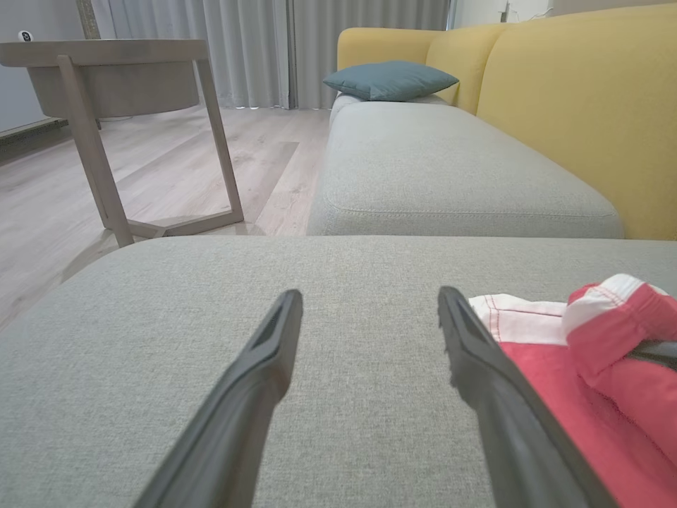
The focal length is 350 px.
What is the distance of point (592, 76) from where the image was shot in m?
0.719

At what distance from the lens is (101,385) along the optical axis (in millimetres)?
227

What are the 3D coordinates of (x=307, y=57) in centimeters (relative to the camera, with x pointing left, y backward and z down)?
(28.8, -331.6, -184.2)

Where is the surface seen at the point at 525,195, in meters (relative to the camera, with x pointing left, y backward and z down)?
(-0.324, -0.572, -0.103)

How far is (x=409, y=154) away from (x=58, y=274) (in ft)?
3.307

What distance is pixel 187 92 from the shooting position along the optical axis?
934 millimetres

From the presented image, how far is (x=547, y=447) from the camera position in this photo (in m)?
0.055

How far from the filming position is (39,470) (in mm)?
180

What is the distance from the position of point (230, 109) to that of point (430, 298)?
142.27 inches

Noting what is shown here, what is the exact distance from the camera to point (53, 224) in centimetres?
127.9

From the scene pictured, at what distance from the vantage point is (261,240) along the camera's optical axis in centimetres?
41.0

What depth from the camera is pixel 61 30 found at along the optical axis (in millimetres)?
2577

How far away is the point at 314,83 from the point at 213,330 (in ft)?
11.780

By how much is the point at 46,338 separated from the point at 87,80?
0.713 m

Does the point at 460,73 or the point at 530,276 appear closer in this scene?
the point at 530,276

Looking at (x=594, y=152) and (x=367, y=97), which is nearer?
(x=594, y=152)

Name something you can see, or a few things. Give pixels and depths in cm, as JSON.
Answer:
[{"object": "teal pillow", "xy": [389, 79], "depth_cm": 152.4}, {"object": "wooden side table", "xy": [129, 78], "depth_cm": 79.0}, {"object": "pale wood floor", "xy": [2, 212], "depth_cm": 137.1}]

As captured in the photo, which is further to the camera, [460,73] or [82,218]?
[460,73]
